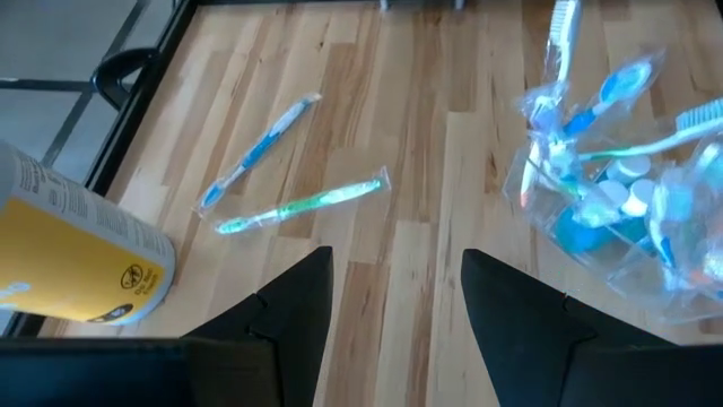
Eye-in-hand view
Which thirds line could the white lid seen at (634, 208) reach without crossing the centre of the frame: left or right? Right
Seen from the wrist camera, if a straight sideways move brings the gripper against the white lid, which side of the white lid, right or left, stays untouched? Right
